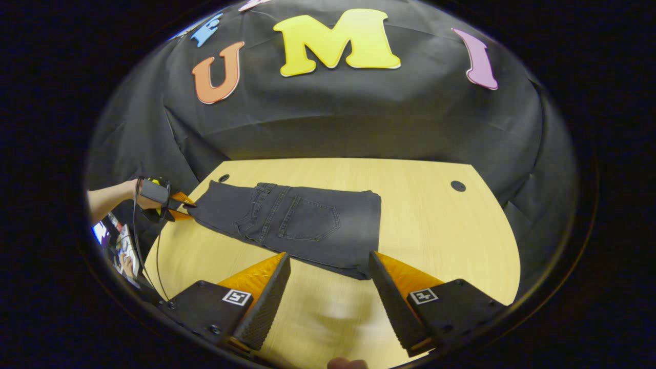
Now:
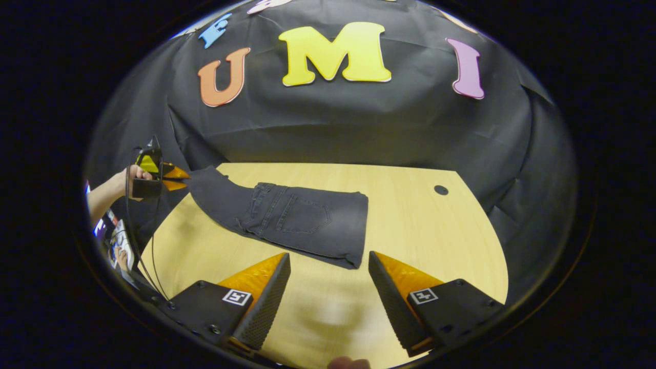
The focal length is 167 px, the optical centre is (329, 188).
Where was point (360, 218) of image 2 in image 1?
[372, 222]
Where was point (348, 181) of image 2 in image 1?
[358, 178]
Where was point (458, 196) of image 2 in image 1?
[475, 192]
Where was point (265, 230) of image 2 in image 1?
[266, 237]
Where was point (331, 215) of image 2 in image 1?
[339, 219]
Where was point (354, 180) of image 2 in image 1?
[365, 176]
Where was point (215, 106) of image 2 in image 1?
[211, 103]
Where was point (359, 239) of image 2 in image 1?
[371, 247]
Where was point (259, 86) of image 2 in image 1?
[255, 80]
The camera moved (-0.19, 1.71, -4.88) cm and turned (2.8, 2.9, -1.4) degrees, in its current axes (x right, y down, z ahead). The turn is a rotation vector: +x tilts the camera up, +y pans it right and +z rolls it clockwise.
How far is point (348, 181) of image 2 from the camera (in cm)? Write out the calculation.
In image 1: (358, 178)
Lens distortion: small
With the camera's turn undone = (358, 178) rotated by (-2.8, -2.9, 1.4) degrees = (349, 187)
Disparity in y = 187 - 181 = 6 px, too small to triangulate
Depth ≈ 54.3 cm
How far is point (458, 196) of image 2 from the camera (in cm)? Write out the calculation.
In image 1: (475, 192)
Lens distortion: too large to triangulate
Depth ≈ 43.5 cm
